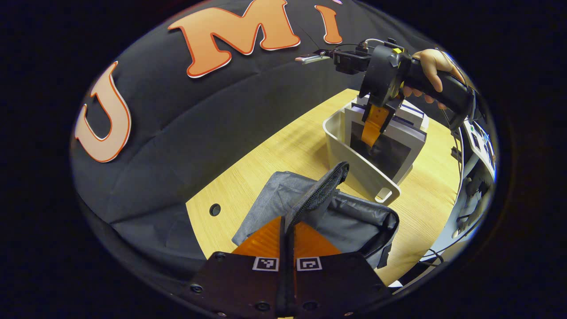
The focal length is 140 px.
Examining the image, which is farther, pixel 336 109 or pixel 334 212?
pixel 336 109

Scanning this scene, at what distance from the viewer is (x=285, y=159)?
0.535 meters

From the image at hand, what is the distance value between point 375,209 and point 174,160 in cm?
62.9

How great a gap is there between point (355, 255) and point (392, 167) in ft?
0.853

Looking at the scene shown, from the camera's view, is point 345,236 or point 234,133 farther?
point 234,133

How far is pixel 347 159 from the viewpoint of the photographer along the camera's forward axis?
1.021ft

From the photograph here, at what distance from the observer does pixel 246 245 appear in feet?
0.279

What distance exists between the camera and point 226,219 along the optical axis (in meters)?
0.443

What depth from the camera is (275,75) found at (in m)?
0.408

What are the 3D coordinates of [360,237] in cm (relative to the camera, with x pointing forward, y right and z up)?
(26.7, 19.6, -21.1)

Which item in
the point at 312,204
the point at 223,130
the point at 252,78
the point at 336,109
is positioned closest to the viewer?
the point at 312,204

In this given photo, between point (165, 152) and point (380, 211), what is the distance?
65.2cm

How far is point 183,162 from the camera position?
41.6 centimetres

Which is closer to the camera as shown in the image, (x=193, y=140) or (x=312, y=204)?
(x=312, y=204)

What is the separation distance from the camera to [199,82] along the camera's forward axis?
0.271 m

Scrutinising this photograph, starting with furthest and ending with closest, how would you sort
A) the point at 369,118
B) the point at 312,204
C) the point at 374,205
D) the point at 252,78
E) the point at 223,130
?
the point at 223,130 → the point at 252,78 → the point at 374,205 → the point at 369,118 → the point at 312,204

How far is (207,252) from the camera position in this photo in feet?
1.216

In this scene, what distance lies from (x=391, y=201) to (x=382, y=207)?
0.034 meters

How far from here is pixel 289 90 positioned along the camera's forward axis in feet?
1.625

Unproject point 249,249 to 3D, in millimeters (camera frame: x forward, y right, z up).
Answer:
(80, -23, -68)

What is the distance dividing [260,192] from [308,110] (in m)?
0.516

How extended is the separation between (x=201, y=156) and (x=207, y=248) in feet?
1.309

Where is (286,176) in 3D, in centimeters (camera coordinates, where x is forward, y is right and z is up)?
(45.3, 1.3, -5.0)
